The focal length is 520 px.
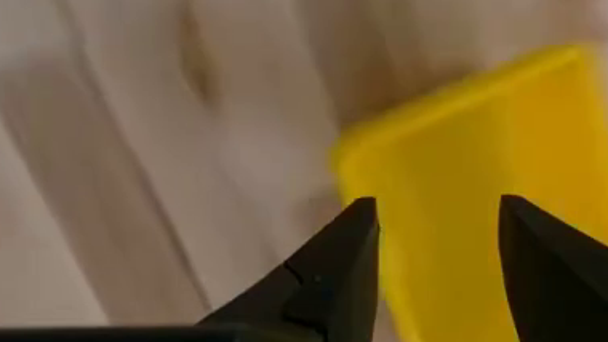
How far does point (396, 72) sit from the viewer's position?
25.5 cm

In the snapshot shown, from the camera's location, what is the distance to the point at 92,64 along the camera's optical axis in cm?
23.9

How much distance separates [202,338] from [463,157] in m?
0.244

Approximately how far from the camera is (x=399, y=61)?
253 mm

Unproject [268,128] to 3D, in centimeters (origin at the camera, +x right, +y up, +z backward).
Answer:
(-1.6, 2.0, -25.5)

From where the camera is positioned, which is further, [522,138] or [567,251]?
[522,138]

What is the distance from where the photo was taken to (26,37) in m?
0.233

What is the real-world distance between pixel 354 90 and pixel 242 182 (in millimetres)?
70

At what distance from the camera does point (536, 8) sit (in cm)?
25.3

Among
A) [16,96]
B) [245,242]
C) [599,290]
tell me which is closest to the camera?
[599,290]

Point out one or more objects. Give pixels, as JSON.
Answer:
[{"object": "yellow basket", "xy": [488, 208]}]

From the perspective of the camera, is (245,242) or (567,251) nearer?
(567,251)

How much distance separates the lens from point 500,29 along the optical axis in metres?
0.254

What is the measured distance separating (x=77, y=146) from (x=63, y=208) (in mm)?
29

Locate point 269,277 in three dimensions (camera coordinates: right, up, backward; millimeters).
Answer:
(-4, -14, -73)

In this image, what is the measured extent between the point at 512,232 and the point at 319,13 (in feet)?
0.580

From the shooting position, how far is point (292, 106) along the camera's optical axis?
0.831 feet

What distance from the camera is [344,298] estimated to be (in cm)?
6.8
